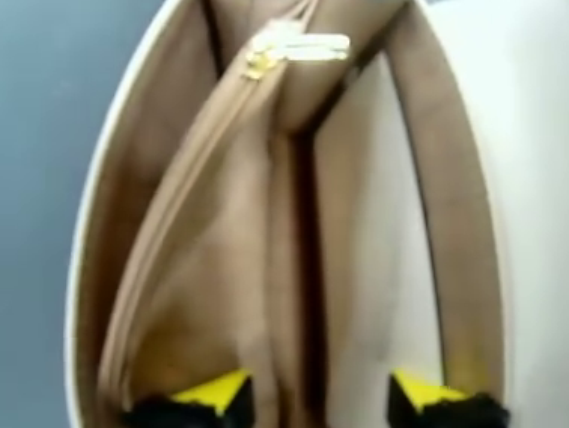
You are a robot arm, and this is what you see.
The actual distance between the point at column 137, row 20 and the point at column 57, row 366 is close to twenty-two centimetres.
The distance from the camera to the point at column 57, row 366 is thirteen centimetres.
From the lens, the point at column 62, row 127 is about fifteen centimetres away.
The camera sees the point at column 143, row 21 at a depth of eighteen centimetres.
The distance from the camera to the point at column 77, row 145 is fifteen centimetres.
